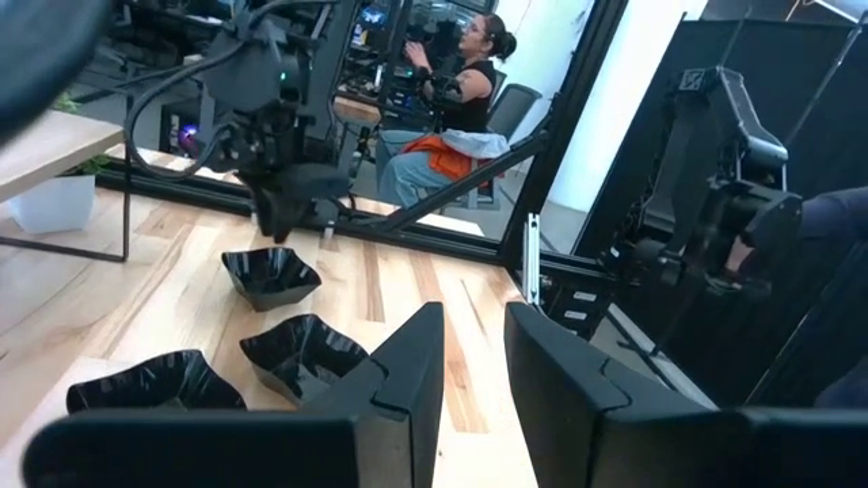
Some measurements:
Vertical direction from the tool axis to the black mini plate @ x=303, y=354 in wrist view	Down.
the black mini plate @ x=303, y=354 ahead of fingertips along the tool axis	26.5 cm.
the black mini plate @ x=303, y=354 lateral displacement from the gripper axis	Left 14.0 cm.
